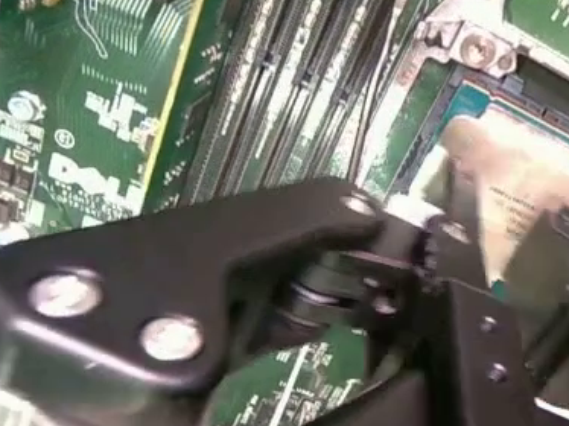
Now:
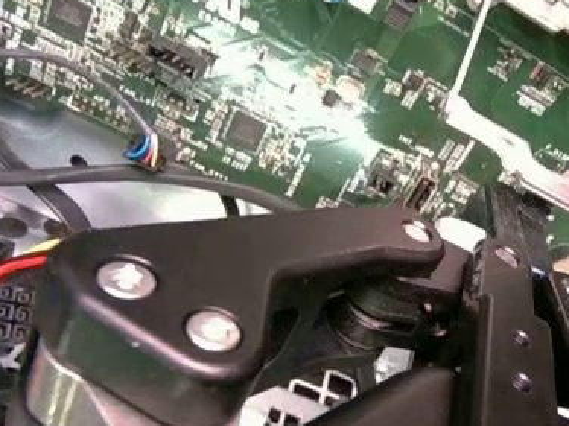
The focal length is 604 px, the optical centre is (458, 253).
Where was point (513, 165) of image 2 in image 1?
hidden
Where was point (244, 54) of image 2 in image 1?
hidden
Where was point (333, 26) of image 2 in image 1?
hidden
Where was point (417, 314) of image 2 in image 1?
moved
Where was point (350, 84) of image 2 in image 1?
hidden
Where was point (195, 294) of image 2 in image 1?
on the gripper
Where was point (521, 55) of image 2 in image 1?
hidden
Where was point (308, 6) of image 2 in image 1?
hidden
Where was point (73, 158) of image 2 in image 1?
out of view
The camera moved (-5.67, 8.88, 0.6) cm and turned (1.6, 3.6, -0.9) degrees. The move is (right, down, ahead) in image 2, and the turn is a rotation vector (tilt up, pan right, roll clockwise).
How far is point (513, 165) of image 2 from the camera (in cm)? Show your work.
Match in image 1: hidden, so can't triangulate
Depth ~ 19.3 cm
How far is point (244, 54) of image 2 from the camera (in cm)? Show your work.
Match in image 1: hidden, so can't triangulate
Depth ~ 18.5 cm
